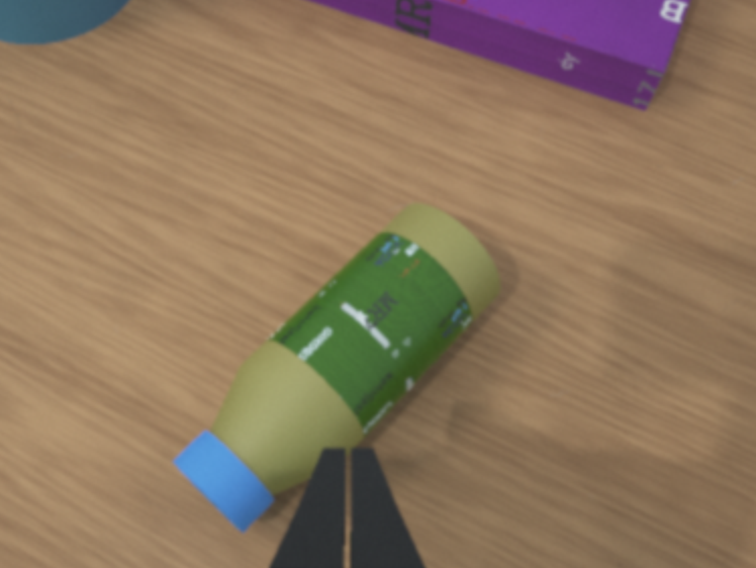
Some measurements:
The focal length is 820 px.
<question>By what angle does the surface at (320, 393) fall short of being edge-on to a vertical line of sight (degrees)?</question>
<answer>approx. 70 deg</answer>
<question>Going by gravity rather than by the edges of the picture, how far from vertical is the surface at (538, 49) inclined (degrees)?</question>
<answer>approx. 0 deg</answer>
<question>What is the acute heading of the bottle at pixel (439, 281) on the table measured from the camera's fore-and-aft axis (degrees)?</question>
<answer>approx. 39 deg</answer>
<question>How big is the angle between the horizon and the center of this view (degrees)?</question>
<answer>approx. 64 deg</answer>
